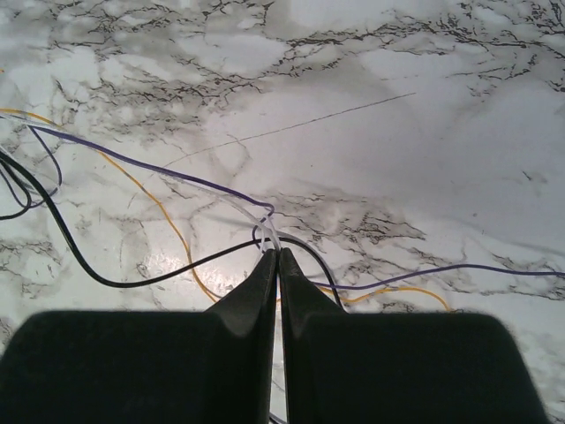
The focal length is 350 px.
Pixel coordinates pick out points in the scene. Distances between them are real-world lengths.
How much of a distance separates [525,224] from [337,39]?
0.156 metres

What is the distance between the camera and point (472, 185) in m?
0.204

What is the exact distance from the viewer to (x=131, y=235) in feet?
0.862

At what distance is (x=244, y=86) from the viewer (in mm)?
227

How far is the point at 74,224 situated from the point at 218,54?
174mm

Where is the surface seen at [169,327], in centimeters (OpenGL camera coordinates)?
(-1.1, -1.1, -3.3)

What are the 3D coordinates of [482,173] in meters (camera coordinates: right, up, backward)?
(0.116, 0.024, -0.202)

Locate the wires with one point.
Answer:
(159, 169)

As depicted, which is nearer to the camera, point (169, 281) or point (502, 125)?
point (502, 125)

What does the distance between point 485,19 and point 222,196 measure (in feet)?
0.619

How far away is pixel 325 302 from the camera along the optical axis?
87mm

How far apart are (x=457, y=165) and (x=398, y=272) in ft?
0.244

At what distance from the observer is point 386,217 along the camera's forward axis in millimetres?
218

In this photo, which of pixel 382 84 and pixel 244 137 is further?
pixel 244 137

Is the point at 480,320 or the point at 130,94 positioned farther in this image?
the point at 130,94

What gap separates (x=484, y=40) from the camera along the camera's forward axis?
0.629ft

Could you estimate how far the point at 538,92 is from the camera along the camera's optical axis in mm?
189

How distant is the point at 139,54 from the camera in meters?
0.240
